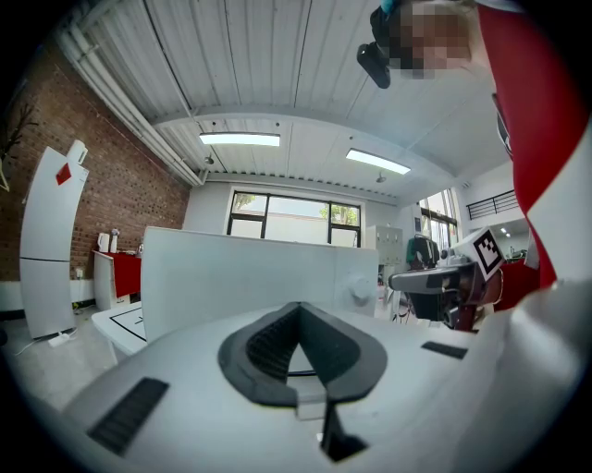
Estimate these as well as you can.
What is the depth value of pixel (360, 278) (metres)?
0.237 metres from the camera.
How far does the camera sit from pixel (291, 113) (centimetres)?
139.1 centimetres, roughly.
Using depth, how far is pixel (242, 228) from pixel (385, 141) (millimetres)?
It's about 3309 millimetres.
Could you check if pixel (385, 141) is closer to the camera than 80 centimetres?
No.
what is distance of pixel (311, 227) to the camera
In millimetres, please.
It's 3511 millimetres away.
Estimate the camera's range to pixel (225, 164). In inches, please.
Maybe 106.5 inches.
